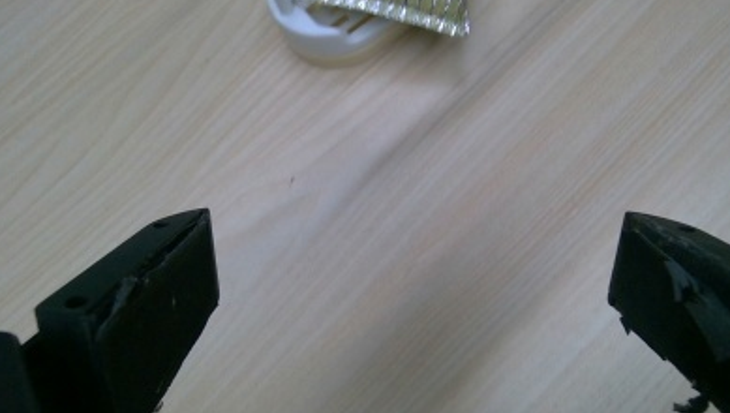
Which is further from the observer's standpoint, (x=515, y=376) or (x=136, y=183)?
(x=136, y=183)

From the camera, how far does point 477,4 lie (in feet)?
0.710

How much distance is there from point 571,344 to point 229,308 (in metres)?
0.155

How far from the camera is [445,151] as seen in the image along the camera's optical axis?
0.199 meters

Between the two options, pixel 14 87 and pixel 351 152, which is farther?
pixel 14 87

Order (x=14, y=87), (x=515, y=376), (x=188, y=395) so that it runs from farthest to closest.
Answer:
(x=14, y=87) > (x=188, y=395) > (x=515, y=376)

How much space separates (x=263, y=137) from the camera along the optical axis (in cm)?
21.8

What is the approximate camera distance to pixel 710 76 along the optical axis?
18.5 cm

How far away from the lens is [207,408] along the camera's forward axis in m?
0.187

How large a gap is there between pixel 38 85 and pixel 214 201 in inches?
5.84

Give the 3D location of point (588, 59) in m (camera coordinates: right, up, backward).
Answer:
(0.111, 0.073, -0.197)

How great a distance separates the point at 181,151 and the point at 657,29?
25.3cm

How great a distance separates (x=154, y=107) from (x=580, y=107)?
228 millimetres

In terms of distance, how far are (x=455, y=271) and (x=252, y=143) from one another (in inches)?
4.86

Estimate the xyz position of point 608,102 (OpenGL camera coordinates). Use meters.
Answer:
(0.116, 0.050, -0.189)

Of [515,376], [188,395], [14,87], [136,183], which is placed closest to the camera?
[515,376]

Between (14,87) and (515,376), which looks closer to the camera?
(515,376)

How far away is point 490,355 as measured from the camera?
6.81 inches

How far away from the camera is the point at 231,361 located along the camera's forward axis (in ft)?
0.628

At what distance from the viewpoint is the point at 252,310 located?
0.196 metres

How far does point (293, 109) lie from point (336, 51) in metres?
0.038

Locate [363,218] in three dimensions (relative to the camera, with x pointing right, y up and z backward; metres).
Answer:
(-0.001, -0.006, -0.198)

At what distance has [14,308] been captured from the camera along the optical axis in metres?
0.217
